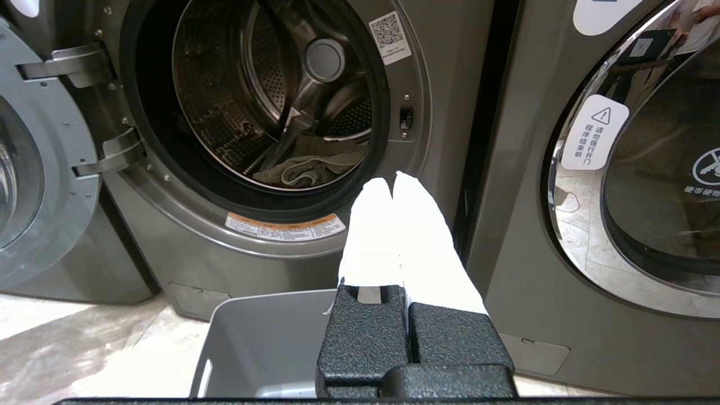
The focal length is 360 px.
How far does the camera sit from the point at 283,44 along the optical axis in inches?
39.94

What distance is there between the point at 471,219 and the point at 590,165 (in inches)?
8.36

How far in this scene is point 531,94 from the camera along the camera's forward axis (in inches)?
18.58

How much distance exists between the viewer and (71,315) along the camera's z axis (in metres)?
0.968

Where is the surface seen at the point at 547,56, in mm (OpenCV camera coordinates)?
(226, -178, 438)

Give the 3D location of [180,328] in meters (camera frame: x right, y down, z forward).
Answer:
(-0.466, 0.325, 0.934)

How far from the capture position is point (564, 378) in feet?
2.543

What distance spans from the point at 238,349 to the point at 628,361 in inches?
29.70

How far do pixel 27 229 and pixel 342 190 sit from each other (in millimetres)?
536

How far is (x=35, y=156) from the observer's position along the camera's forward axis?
22.04 inches

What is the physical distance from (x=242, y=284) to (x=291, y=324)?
7.17 inches

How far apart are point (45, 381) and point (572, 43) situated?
1208 mm

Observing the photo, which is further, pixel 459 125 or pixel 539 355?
pixel 539 355

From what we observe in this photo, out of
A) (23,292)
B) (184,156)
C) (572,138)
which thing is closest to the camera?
(572,138)

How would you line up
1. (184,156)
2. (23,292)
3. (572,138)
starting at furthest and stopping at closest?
(23,292), (184,156), (572,138)

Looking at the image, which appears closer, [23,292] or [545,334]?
[545,334]

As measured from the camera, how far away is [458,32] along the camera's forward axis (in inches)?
17.94

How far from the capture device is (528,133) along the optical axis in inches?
19.65

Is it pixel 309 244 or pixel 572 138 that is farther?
pixel 309 244

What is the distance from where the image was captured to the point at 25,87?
51.8 cm

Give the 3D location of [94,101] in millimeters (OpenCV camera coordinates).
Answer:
(-443, -169, 601)

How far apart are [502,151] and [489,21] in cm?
17.8

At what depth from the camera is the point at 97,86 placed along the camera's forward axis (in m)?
0.594
